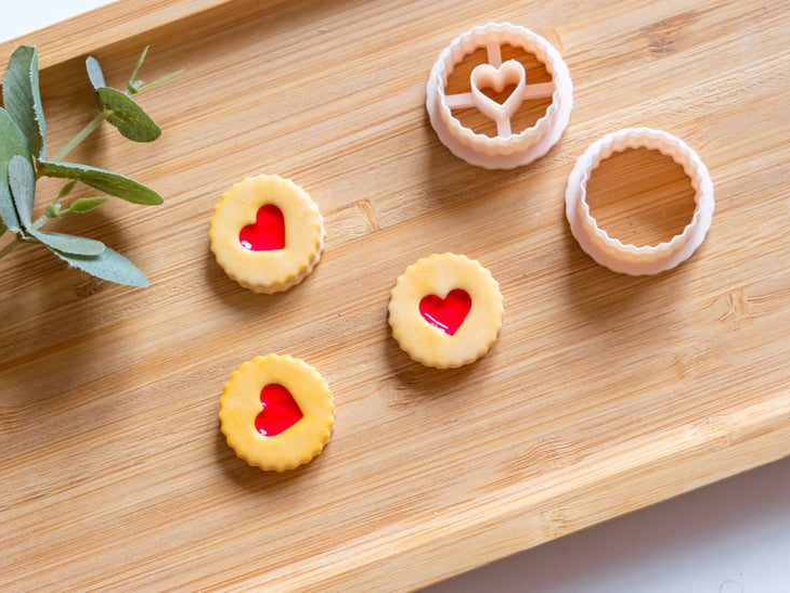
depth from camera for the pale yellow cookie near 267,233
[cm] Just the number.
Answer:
35.9
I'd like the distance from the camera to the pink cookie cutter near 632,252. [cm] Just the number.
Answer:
34.5
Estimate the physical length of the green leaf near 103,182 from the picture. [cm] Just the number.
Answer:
3.6
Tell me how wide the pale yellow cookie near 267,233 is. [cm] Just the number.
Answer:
3.5
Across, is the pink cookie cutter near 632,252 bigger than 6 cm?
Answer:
no
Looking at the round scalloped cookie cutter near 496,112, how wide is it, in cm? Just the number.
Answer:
4.3
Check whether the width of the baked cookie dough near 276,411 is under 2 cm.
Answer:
no
